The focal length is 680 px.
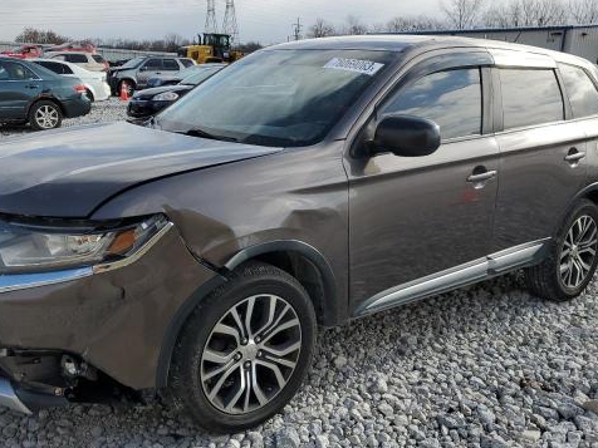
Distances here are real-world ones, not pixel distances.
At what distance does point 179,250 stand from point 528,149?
8.04 feet

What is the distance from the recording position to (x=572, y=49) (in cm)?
4850

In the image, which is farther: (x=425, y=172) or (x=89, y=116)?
(x=89, y=116)

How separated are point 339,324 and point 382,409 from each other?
473mm

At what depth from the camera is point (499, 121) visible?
4.04 m

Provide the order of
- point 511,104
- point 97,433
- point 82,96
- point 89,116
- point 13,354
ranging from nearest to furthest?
point 13,354
point 97,433
point 511,104
point 82,96
point 89,116

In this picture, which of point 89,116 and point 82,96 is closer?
point 82,96

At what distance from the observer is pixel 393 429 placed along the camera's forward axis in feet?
10.4

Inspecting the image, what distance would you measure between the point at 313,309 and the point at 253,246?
20.2 inches

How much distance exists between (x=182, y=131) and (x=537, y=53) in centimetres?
246

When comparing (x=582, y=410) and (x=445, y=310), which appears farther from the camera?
(x=445, y=310)

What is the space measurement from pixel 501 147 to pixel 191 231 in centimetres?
211

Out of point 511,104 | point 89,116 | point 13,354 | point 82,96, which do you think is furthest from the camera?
point 89,116

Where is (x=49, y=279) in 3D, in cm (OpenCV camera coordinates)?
(-92, 20, 246)

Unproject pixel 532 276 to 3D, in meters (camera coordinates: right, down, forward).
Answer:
(1.63, 0.37, 4.75)

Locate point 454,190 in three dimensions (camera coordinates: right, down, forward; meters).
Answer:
(0.84, -0.18, 3.71)

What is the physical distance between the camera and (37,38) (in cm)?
7533

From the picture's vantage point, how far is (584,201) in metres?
4.75

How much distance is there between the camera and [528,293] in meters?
4.97

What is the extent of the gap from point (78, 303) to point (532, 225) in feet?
9.71

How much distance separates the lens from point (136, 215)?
2.57 metres

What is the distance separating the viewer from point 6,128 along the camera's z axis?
45.8 ft

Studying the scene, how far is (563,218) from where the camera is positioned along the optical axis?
4584 millimetres
